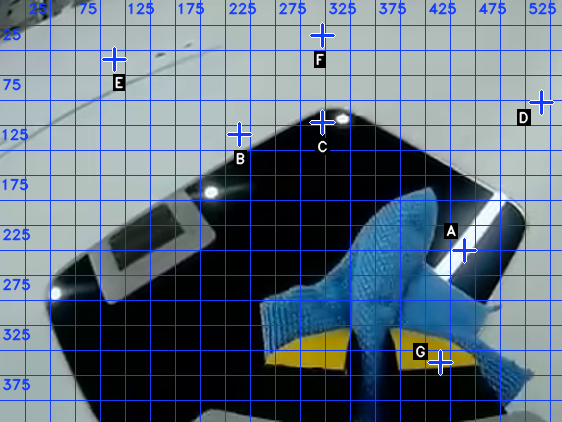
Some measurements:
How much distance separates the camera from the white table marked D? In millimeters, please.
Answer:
The camera is 252 mm from the white table marked D.
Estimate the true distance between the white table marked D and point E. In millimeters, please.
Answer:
Estimated: 471 mm.
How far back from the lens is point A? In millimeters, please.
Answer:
Maybe 154 mm.
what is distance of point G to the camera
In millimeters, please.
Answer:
Looks like 79 mm.
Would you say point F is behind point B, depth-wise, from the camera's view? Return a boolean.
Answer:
True
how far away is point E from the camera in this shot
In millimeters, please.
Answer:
Roughly 358 mm.
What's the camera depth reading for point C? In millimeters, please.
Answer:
Estimated at 229 mm.
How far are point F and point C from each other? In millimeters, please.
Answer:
I get 185 mm.
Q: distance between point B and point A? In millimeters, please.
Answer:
160 mm
